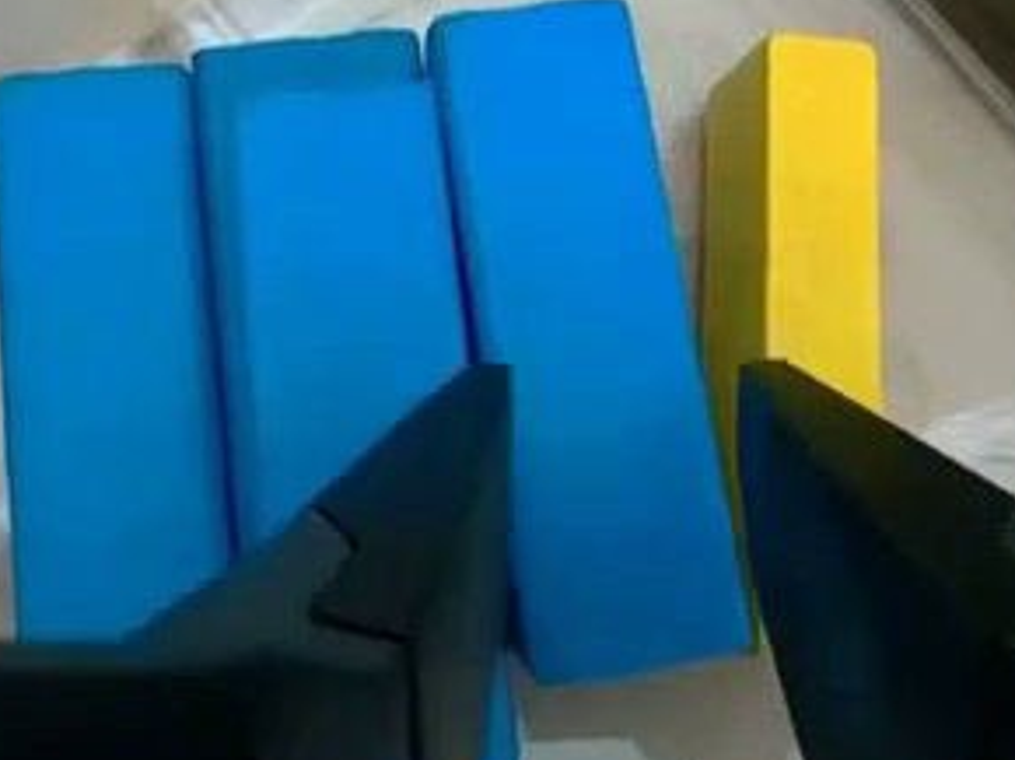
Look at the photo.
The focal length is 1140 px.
The true length of the blue block seen at (x=579, y=285), not its pixel size, is 7.6 centimeters.
The width of the blue block seen at (x=579, y=285) is 2.5 centimeters.
Measured from the camera, the yellow block seen at (x=789, y=246) is 14.2 centimeters away.
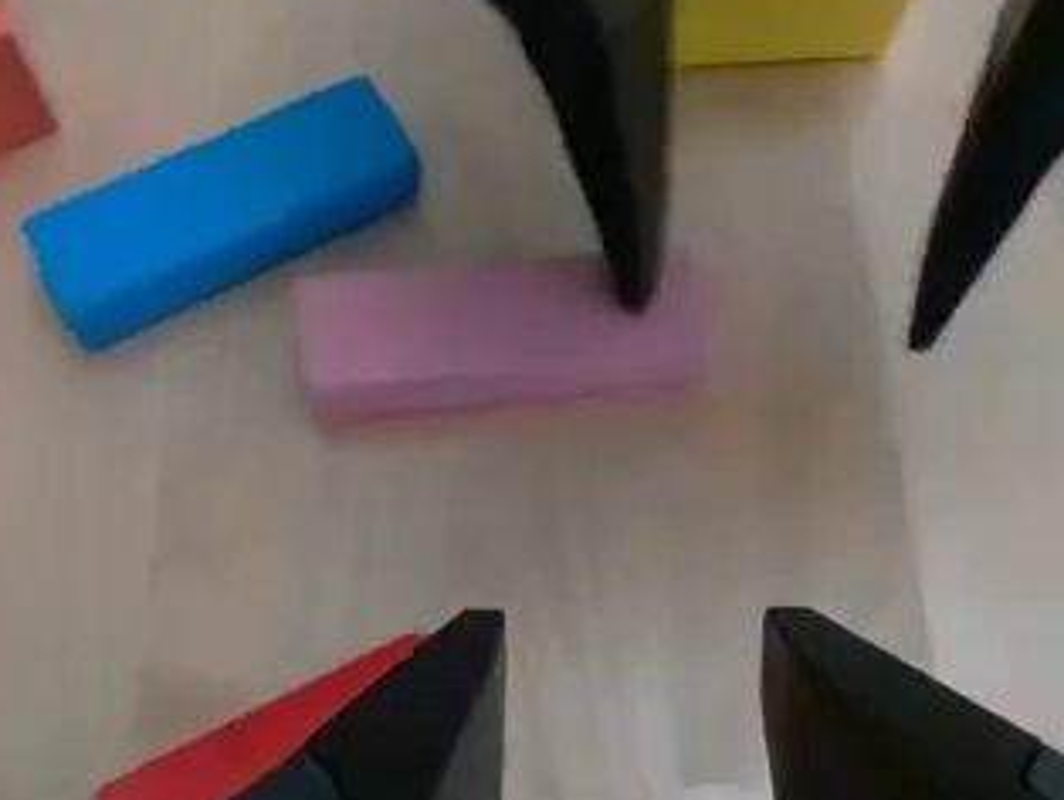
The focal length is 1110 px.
The true length of the pink block seen at (x=496, y=333), not its pixel size, is 7.6 centimeters.
The width of the pink block seen at (x=496, y=333) is 2.8 centimeters.
Measured from the camera, the pink block seen at (x=496, y=333) is 20.8 centimeters away.
